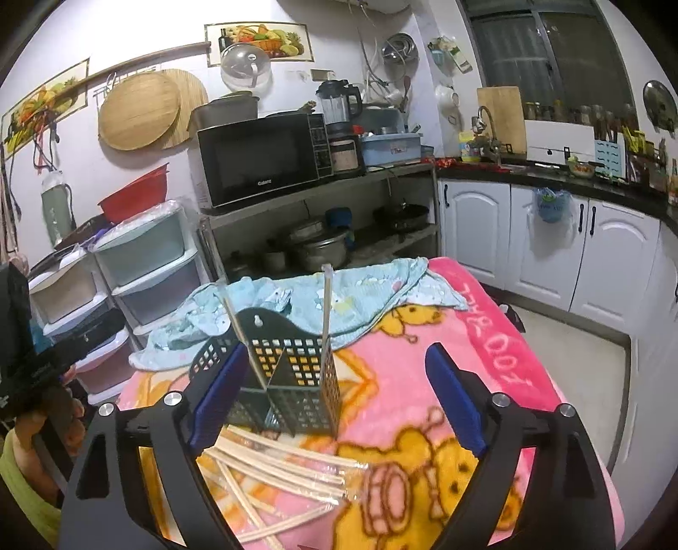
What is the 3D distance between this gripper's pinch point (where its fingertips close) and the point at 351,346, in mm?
329

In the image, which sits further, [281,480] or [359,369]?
[359,369]

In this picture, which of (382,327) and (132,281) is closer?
(382,327)

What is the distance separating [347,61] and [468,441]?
1.75 meters

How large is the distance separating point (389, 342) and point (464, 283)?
0.25 metres

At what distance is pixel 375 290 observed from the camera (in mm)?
555

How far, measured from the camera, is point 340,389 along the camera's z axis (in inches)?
14.27

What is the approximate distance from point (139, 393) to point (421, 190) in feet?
5.10

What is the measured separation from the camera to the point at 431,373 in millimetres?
103

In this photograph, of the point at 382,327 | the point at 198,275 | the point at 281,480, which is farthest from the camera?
the point at 198,275

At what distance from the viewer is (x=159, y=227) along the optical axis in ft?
2.13

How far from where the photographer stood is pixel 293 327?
30.3 centimetres

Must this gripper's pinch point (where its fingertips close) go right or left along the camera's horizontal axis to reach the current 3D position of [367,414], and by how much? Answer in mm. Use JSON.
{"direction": "right", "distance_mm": 40}

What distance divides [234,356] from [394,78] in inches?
74.62

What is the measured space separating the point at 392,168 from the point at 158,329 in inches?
44.96

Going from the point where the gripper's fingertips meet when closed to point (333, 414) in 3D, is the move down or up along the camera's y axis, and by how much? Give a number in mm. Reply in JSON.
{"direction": "down", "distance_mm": 127}

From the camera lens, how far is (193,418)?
6.3cm

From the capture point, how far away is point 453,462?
0.22m

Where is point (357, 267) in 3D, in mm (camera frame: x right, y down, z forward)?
(89, -48, 1118)

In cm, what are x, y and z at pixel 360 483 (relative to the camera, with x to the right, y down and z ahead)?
(2.7, 23.2, 22.5)

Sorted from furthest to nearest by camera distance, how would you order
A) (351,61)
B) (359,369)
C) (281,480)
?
1. (351,61)
2. (359,369)
3. (281,480)

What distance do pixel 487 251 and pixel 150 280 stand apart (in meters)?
1.51

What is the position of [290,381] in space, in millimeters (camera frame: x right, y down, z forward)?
(-59, 134, 316)

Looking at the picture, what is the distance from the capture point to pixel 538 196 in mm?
830

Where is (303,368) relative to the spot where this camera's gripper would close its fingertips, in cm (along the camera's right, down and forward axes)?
(-4.5, 8.2, 19.9)

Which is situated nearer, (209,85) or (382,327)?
(382,327)

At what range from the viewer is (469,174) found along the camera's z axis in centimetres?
112.4
